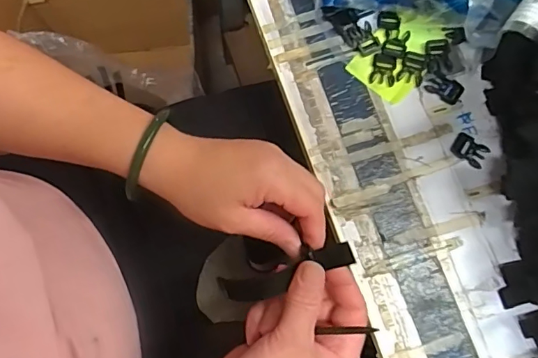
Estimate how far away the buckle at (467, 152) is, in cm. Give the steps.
Opposite edges: (453, 140), (485, 159)
Actual size ≈ 3.3 cm
Size in pixels = √((485 - 453)² + (159 - 140)²) = 37 px
Focal length ≈ 470 px
Distance from the camera = focal length · actual size / size in pixels = 470 · 3.3 / 37 = 41.9 cm
